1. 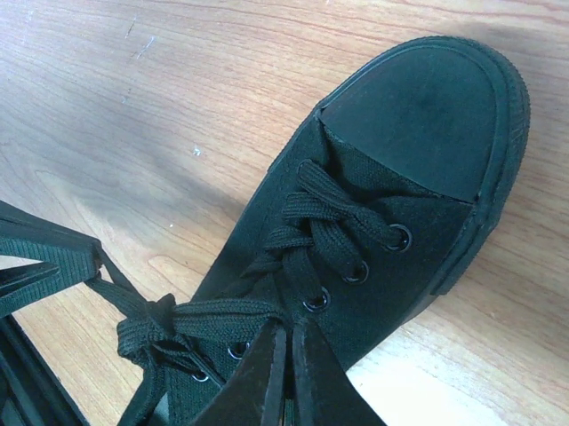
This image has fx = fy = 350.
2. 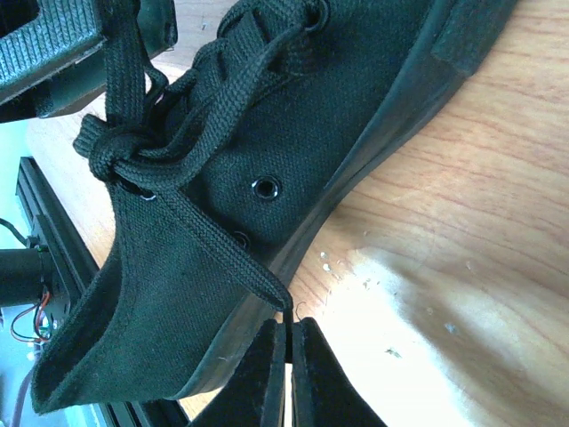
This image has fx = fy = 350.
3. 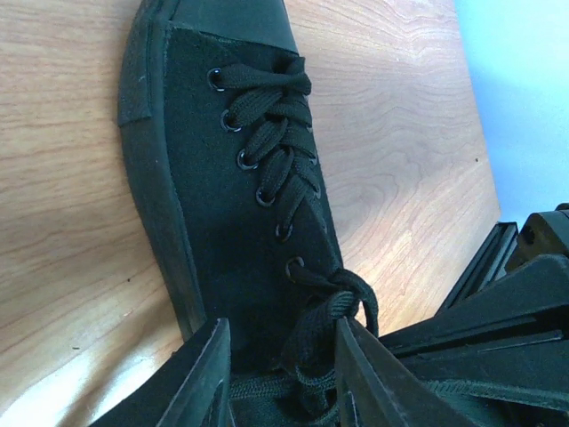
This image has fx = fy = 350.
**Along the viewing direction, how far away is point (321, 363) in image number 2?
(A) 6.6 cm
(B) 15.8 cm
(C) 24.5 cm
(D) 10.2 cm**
(A)

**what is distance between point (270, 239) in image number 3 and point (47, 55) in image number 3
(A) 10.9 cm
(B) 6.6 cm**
(A)

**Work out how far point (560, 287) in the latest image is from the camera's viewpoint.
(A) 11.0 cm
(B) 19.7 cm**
(A)

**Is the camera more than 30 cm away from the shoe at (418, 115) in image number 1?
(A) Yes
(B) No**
(B)

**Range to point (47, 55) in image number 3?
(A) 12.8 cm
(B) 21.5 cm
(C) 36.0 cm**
(A)

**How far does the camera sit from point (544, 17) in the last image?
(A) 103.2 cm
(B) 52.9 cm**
(B)

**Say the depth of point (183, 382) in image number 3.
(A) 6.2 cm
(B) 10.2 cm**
(A)

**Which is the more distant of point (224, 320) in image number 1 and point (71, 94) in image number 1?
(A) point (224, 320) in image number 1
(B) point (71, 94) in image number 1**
(B)

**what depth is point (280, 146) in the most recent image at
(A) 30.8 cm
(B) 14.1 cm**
(B)

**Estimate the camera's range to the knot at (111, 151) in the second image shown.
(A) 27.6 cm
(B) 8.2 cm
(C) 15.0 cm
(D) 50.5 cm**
(B)

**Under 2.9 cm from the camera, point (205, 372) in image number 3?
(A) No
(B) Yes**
(A)

